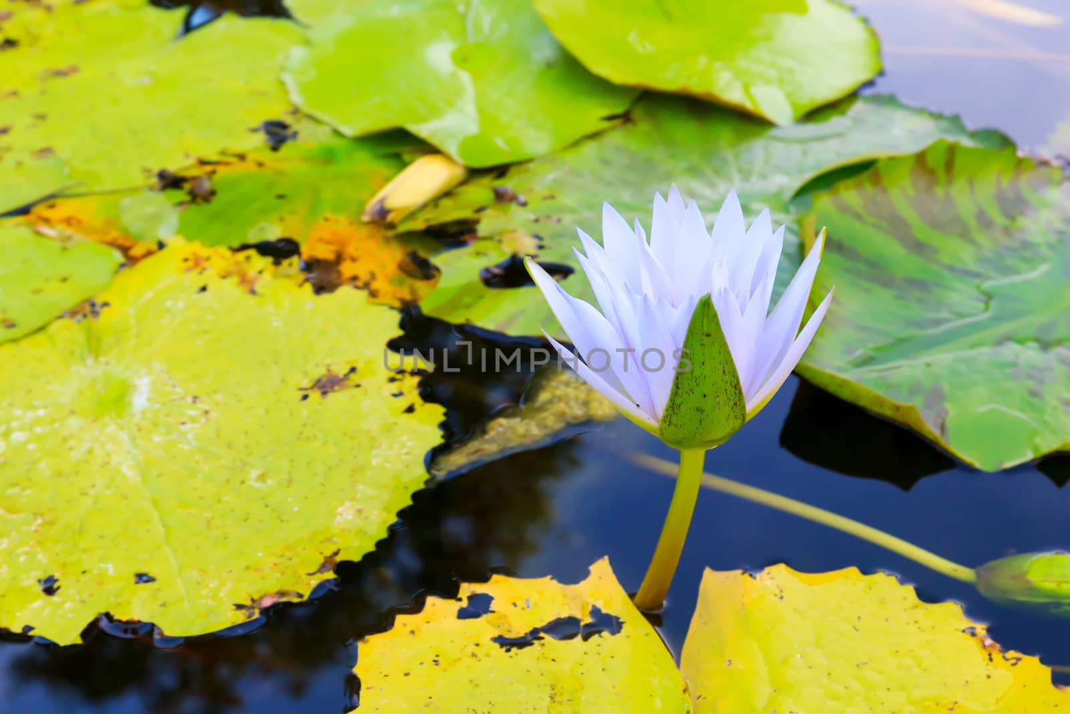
Query: What's the water lily flower's width?
Result: 83 mm
Query: Report the longest visible dimension of the water lily flower.
Result: 130 mm
Query: Can you tell how far the green sepal at <704, 387> is from the camera?
Result: 316 mm
Query: Which sits in front relative to the camera, the green stem underwater at <818, 517> or the water lily flower?
Result: the water lily flower
Query: Next: overall length of the white petal at <784, 318>.
Result: 57 mm
Query: Give me the longest visible dimension of the green sepal at <704, 387>.
Result: 47 mm
